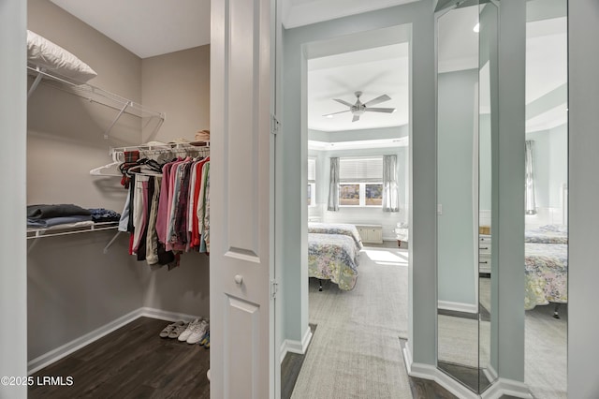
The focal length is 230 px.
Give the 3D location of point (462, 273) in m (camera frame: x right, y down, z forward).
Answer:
(1.11, 0.51, 1.54)

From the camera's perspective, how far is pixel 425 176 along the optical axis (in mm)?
1643

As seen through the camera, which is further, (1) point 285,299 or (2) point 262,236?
(1) point 285,299

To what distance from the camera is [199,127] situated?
7.22 feet

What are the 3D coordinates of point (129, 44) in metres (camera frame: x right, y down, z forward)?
(-1.62, -1.48, 2.16)

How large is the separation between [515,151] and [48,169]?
2985 millimetres

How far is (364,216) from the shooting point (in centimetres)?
644

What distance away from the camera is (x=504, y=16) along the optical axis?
116cm

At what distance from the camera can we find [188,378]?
62.6 inches

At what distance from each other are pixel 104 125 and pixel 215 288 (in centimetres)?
205

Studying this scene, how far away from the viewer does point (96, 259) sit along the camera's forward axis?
6.57ft

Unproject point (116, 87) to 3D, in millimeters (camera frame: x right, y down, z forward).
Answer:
(-1716, -1049, 2119)

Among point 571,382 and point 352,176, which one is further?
point 352,176

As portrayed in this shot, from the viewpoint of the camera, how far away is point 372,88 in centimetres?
362

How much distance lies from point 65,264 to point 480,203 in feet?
9.95

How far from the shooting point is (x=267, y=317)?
0.86 meters

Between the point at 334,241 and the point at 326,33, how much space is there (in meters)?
2.52

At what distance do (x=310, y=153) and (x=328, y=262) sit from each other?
4.01 metres

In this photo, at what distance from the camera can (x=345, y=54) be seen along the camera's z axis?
8.36ft

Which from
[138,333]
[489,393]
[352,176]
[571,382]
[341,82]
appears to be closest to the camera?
[571,382]

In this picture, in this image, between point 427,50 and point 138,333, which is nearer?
point 427,50

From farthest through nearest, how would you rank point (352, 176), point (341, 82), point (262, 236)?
point (352, 176) → point (341, 82) → point (262, 236)

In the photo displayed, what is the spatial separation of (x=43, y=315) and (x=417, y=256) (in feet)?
9.04
